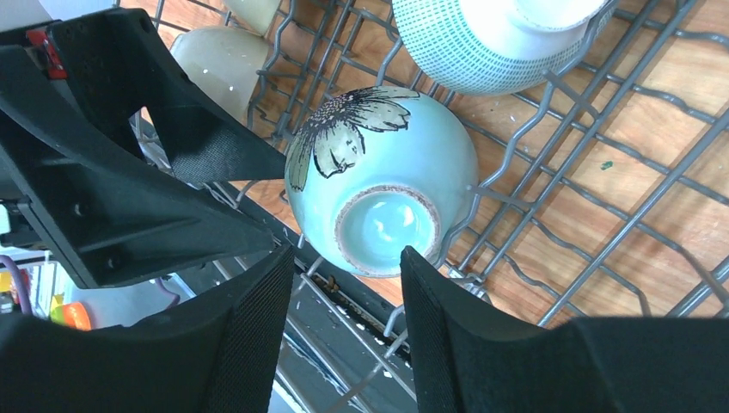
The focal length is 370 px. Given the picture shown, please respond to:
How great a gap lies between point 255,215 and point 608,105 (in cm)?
30.9

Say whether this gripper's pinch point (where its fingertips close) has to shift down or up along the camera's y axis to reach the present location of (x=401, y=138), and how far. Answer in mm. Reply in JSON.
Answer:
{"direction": "up", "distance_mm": 51}

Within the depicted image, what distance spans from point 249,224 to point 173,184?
0.119ft

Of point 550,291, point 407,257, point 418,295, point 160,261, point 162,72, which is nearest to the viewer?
point 418,295

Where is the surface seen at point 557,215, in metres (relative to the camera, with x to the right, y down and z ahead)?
(0.117, 0.007, 0.220)

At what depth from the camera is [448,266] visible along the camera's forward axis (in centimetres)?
25.5

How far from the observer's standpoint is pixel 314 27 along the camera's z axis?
313 millimetres

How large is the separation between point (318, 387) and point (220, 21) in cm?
38.2

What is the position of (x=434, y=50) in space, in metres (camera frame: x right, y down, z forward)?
(0.035, -0.074, 0.178)

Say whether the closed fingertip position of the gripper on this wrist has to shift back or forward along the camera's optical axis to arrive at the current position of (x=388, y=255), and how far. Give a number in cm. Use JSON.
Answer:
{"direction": "forward", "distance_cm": 3.9}

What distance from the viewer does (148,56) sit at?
0.633 ft

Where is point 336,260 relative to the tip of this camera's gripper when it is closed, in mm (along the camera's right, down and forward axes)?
(-8, 11, 55)

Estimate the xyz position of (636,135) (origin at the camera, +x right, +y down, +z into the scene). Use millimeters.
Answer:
(147, -37, 195)

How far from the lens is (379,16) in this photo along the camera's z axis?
279 millimetres

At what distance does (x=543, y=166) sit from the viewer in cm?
21.9

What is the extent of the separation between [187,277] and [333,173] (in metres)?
0.352

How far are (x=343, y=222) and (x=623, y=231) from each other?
150 mm

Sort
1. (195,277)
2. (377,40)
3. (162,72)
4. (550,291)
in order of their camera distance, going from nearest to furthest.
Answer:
(162,72) → (550,291) → (377,40) → (195,277)

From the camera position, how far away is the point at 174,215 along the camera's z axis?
16.2 cm

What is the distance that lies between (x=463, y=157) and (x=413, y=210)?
0.044 metres

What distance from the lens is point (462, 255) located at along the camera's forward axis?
0.253 m

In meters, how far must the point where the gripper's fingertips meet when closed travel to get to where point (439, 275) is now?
0.050

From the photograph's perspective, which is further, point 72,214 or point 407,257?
point 72,214

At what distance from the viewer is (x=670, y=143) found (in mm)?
187

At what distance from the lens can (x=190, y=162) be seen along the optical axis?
227 mm

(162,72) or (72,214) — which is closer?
(72,214)

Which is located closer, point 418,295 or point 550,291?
point 418,295
